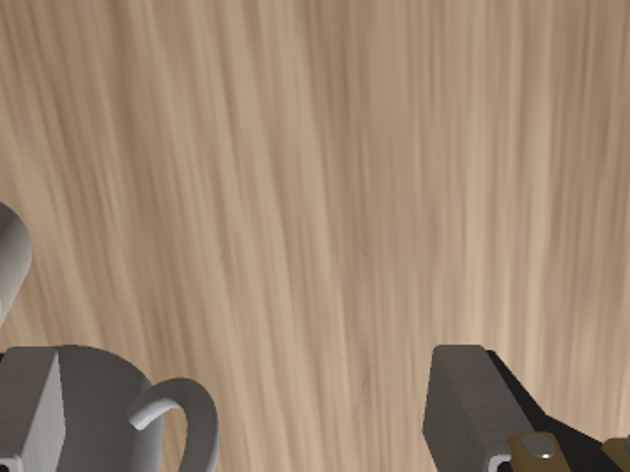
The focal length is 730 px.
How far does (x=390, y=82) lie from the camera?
0.798 ft

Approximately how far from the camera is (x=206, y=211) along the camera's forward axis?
0.835 feet

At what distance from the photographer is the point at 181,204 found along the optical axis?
0.827ft

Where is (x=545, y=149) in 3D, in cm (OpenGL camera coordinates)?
(7.8, 3.0, -26.1)

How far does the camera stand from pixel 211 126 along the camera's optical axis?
0.792 ft

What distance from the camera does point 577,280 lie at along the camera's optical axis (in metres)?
0.286

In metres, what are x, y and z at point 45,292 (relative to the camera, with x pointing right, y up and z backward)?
(-0.099, -0.021, -0.260)

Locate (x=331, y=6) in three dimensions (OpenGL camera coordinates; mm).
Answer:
(5, 73, -230)

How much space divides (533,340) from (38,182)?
0.195 meters

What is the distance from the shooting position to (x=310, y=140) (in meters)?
0.248

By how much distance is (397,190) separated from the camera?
0.855 ft

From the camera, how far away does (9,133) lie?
9.17 inches

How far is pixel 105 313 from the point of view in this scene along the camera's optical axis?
267mm
